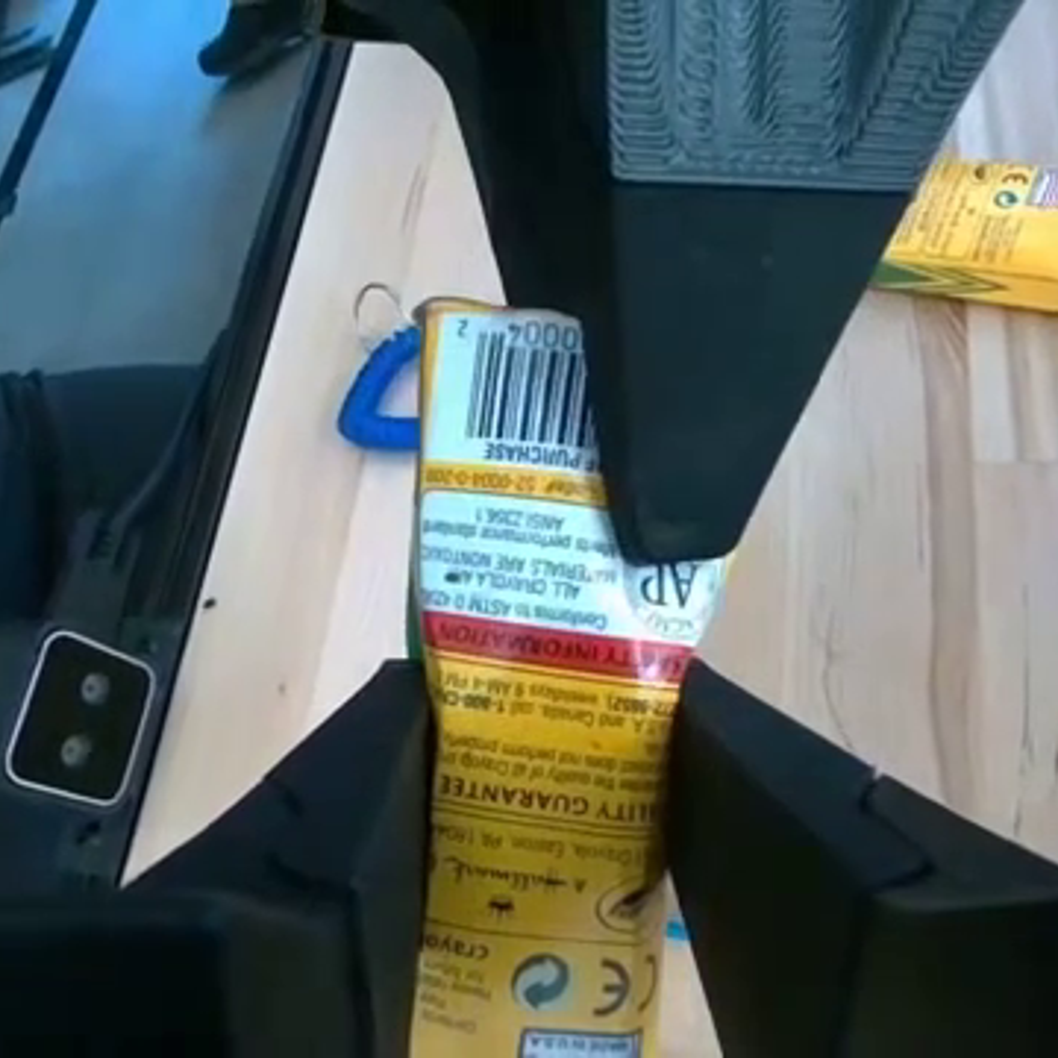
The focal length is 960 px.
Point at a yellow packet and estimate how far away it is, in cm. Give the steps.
Position in the image: (1015, 233)
Opposite edges: (1003, 305), (1022, 165)
Apparent size = sqrt((1022 - 1003)^2 + (305 - 165)^2) = 141 px
Physical size: about 3.8 cm
Distance from the camera = focal length * physical size / apparent size = 960 * 3.8 / 141 = 25.9 cm
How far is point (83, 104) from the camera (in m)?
2.045
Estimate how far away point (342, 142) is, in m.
0.381
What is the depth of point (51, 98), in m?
2.113
